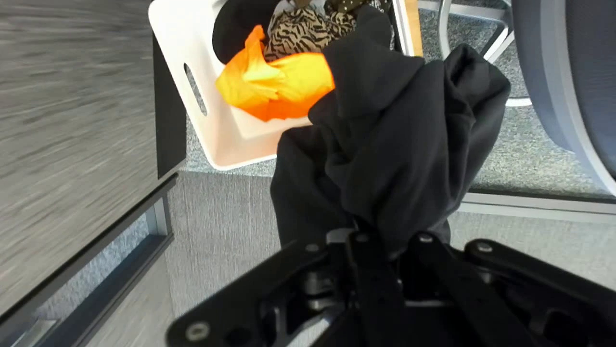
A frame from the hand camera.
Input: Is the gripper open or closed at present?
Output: The gripper appears to be closed on the item it is holding.
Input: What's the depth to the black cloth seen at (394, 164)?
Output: approximately 13.4 cm
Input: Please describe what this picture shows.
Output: A dark gripper holds a black cloth above a floor, near a pale bin that contains an orange cloth and patterned fabric.
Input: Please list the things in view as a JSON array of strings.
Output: ["gripper", "black cloth", "pale bin", "orange cloth", "animal-print fabric", "grey floor", "metal tubing"]
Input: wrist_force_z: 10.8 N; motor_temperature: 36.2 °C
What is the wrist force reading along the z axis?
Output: 10.8 N
